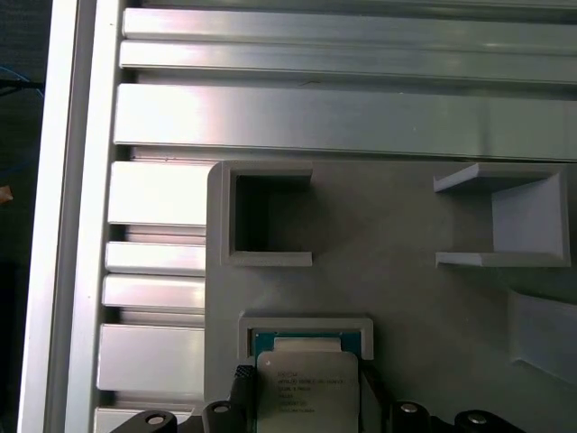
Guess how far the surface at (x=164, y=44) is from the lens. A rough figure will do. It's roughly 7 inches from the lens.
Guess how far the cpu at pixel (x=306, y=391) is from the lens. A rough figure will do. It's roughly 5 inches from the lens.
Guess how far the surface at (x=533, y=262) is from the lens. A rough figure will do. It's roughly 5 inches from the lens.
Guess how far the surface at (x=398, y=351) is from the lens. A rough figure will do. It's roughly 6 inches from the lens.
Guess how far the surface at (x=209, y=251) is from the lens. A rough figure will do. It's roughly 7 inches from the lens.
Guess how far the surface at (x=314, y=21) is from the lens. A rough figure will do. It's roughly 7 inches from the lens.
